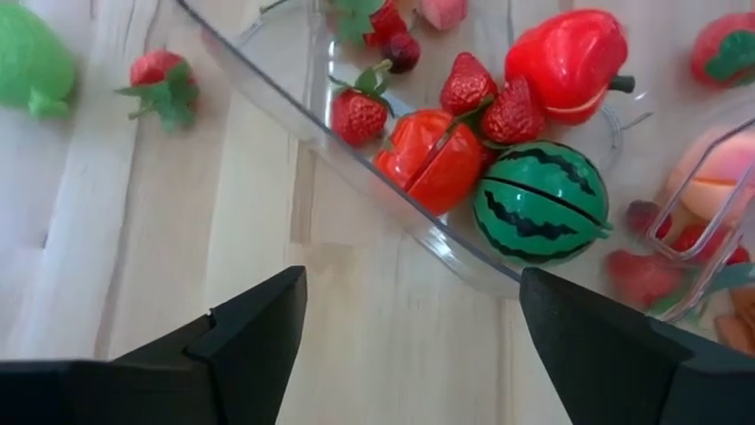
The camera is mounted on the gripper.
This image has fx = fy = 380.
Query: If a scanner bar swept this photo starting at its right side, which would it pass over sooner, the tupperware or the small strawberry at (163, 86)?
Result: the tupperware
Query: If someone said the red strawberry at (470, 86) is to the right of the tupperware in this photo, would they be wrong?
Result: yes
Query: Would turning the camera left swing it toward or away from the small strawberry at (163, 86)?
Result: toward
